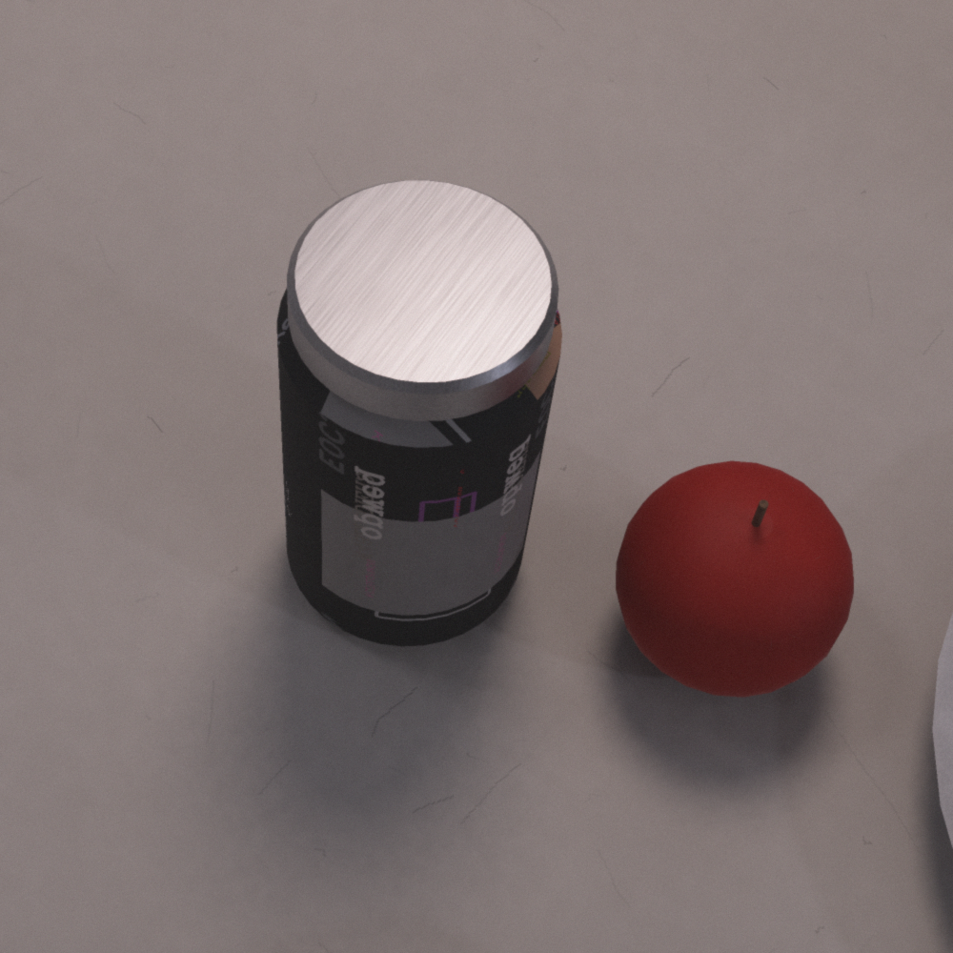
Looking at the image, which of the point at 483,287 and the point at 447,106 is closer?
the point at 483,287

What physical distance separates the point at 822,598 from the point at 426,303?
14.0 cm

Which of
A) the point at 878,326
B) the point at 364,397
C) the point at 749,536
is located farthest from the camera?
the point at 878,326

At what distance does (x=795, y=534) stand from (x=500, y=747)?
0.103 m

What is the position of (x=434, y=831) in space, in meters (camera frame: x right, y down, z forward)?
(-0.012, 0.098, 0.480)

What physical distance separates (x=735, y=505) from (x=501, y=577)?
7.0cm

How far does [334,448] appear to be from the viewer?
42.5cm

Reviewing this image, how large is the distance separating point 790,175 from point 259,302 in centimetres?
19.5

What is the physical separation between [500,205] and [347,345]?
0.057 metres

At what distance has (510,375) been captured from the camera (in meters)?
0.406

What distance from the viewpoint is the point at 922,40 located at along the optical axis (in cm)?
66.0

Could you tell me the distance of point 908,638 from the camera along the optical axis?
52.2 centimetres

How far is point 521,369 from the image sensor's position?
1.341 feet

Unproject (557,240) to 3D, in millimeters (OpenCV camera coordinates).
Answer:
(28, -81, 595)

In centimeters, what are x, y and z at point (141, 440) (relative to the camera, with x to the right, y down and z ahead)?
(-10.4, -1.1, 54.1)

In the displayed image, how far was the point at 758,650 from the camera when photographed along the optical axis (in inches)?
18.33

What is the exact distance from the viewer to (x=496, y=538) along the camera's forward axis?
18.43 inches

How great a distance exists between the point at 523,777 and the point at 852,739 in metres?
0.097

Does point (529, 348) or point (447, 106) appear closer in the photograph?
point (529, 348)

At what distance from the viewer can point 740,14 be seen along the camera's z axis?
661 mm

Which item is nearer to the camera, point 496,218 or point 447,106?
point 496,218

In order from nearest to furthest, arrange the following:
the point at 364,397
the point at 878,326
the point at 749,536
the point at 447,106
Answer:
the point at 364,397 < the point at 749,536 < the point at 878,326 < the point at 447,106

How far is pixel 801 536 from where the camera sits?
0.468 metres
